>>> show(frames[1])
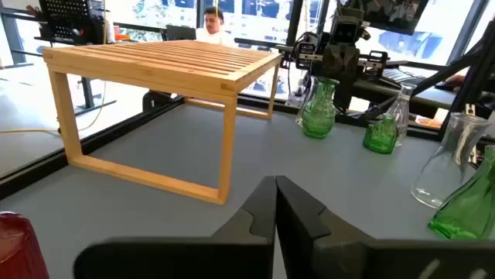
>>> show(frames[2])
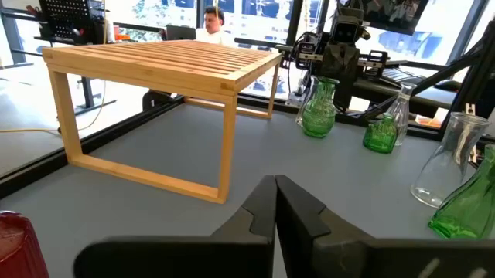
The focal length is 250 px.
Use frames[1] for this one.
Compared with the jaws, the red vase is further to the left in the image.
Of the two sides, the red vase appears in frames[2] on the left.
